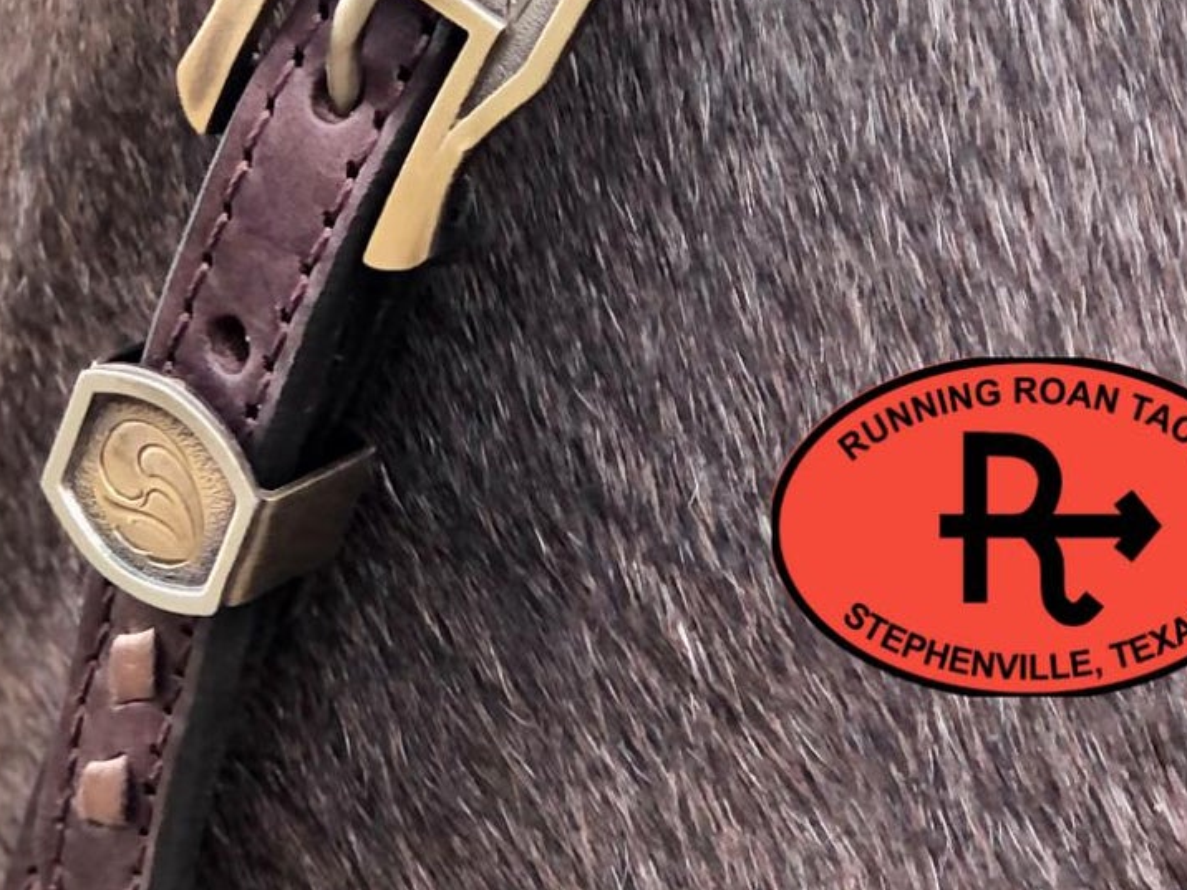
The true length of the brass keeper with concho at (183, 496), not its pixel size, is 29 mm.
